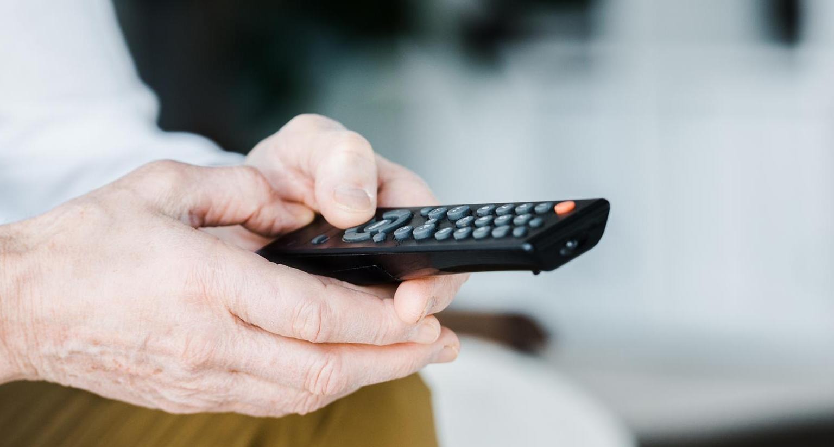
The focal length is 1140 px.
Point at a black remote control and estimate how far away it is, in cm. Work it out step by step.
Location: (445, 241)
Edges: (260, 254), (603, 227)
Size in the image = √((603 - 260)² + (254 - 227)²) = 344 px
True size ≈ 13.0 cm
Depth = focal length × true size / size in the image = 1140 × 13.0 / 344 = 43.1 cm
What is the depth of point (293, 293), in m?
0.442
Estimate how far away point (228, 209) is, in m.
0.501
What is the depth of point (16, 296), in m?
0.457
